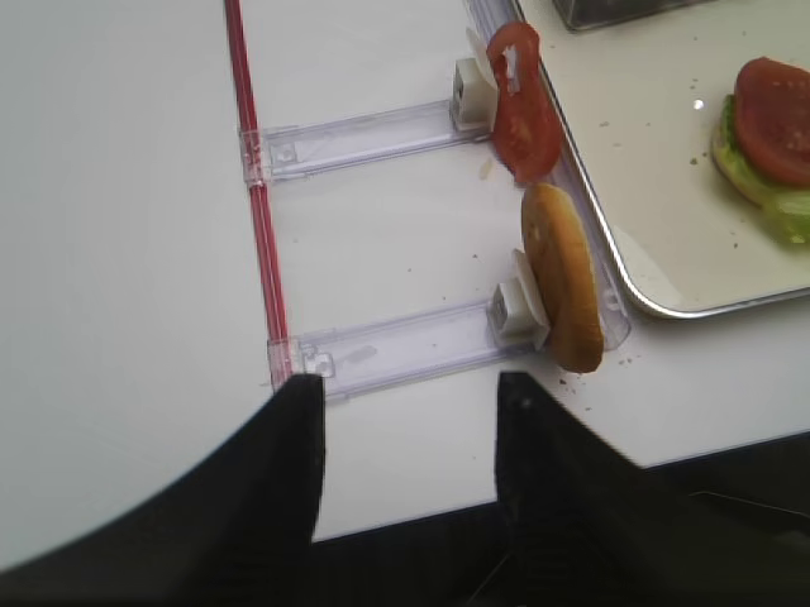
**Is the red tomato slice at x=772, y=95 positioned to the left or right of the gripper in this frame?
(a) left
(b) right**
(b)

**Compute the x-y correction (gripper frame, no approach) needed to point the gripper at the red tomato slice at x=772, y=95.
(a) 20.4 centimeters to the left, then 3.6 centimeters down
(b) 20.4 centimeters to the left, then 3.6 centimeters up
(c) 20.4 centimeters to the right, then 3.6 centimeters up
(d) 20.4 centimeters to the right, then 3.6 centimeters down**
(c)

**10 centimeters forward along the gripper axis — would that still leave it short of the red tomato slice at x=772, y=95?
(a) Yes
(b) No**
(a)

